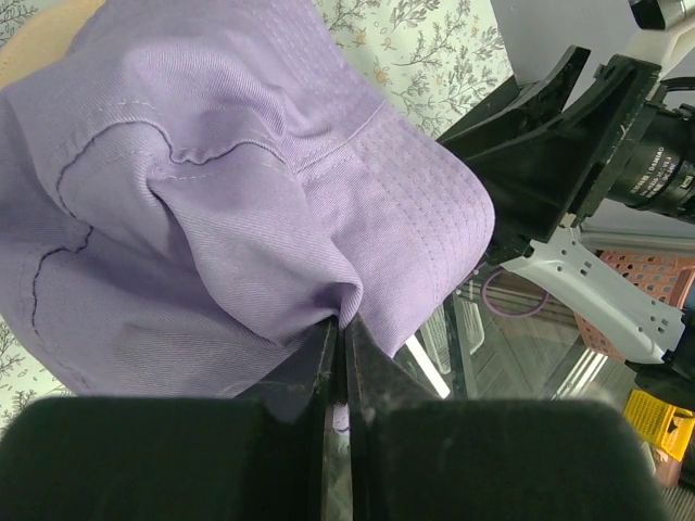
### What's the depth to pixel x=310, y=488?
6.2 centimetres

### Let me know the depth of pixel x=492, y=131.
30.3 centimetres

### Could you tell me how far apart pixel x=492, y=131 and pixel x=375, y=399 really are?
27.7 centimetres

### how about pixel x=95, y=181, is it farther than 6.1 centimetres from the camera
yep

